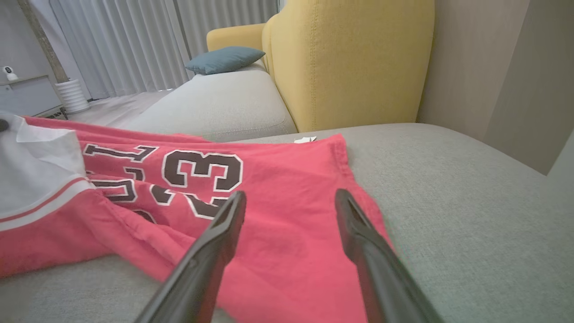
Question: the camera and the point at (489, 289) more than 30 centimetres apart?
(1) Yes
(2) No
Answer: 2

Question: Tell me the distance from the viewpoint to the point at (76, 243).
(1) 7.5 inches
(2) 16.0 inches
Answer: 1

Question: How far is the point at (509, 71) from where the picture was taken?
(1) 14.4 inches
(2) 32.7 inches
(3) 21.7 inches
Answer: 1

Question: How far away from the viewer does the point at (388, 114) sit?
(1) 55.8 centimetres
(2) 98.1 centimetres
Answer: 1

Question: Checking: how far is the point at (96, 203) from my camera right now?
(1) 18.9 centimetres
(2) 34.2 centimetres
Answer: 1

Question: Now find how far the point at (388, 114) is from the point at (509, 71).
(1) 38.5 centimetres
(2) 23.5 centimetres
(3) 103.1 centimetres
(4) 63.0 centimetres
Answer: 2

